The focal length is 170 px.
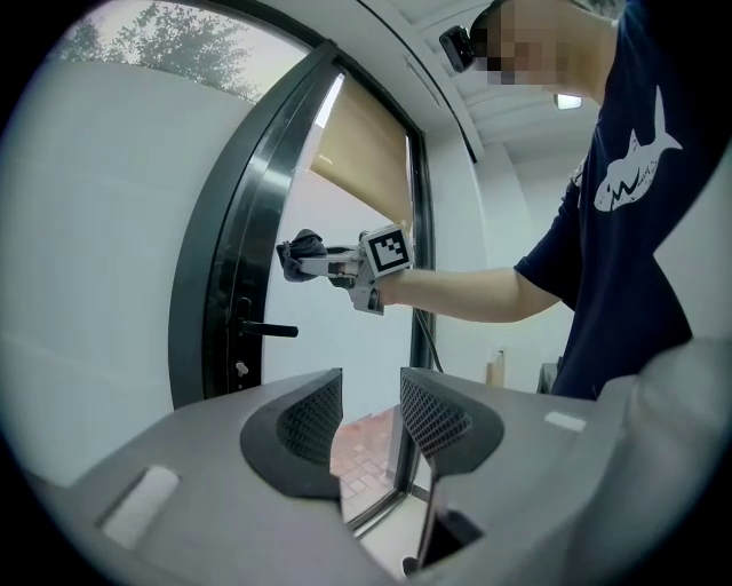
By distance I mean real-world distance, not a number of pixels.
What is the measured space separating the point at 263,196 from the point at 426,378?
1.587 ft

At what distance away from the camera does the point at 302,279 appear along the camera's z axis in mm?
303

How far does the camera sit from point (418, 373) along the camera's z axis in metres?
0.098

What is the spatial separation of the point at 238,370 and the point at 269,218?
362 millimetres

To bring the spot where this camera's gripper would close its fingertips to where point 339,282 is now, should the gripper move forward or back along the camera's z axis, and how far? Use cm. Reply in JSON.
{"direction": "forward", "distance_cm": 20.3}

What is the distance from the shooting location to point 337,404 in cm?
10.2

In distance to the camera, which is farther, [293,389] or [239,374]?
[239,374]

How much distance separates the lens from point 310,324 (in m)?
0.468

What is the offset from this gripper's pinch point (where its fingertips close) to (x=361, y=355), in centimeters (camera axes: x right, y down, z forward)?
(-3.1, 18.4, 49.6)

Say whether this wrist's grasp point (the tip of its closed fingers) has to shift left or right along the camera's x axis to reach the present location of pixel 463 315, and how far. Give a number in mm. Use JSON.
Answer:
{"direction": "right", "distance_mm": 168}

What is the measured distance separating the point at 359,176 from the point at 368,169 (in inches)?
3.37

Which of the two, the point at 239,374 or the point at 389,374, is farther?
the point at 389,374

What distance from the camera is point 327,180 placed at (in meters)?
0.522

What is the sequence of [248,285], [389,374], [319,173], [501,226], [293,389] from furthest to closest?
[501,226] → [389,374] → [319,173] → [248,285] → [293,389]

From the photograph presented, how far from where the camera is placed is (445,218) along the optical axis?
97.9 centimetres

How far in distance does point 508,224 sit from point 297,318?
188.4 cm

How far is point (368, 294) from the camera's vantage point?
0.301 meters

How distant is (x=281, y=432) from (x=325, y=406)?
1.55 inches

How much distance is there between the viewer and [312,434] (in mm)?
77

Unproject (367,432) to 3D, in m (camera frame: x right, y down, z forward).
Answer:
(-0.003, 0.604, 0.614)

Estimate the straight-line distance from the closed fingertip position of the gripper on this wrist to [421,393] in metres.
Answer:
0.031

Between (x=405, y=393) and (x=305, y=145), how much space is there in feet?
2.279

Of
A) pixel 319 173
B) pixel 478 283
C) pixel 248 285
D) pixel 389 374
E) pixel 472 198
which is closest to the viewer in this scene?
pixel 478 283

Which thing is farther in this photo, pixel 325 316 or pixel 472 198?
pixel 472 198

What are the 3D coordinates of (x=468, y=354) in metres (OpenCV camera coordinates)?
(0.539, 0.345, 0.826)

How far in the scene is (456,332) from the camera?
2.870 ft

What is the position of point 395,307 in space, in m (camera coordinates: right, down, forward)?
(0.123, 0.077, 0.783)
